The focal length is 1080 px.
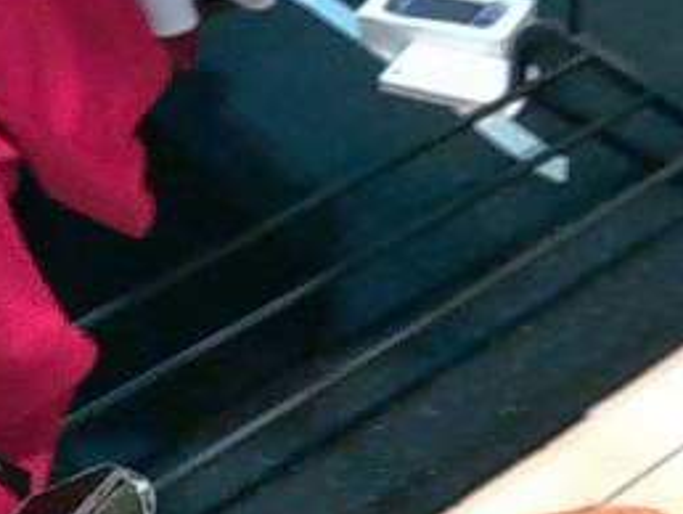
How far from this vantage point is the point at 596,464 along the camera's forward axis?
3.175 feet

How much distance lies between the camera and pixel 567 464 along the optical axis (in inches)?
38.13

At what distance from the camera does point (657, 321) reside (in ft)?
3.613

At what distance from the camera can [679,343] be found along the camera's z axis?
3.520 feet

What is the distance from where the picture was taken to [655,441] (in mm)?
984

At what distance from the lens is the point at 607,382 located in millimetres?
1040
